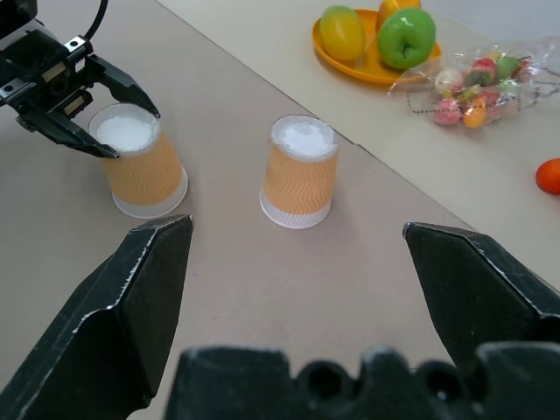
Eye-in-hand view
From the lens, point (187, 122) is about 40.8 centimeters away.
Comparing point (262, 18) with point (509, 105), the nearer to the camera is point (509, 105).
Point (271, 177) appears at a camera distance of 30.4 centimeters.
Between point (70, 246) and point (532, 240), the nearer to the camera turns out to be point (70, 246).
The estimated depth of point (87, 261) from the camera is 29.4 centimeters.
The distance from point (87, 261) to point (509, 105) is 48.9 centimeters.
